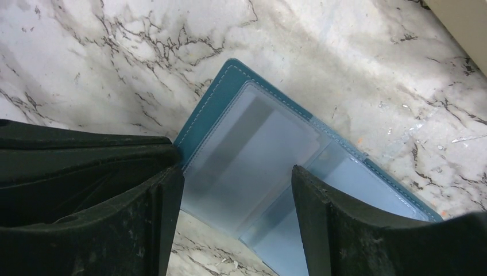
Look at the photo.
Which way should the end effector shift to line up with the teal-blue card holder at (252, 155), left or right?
right
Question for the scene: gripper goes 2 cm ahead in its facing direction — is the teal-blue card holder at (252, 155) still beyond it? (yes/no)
no
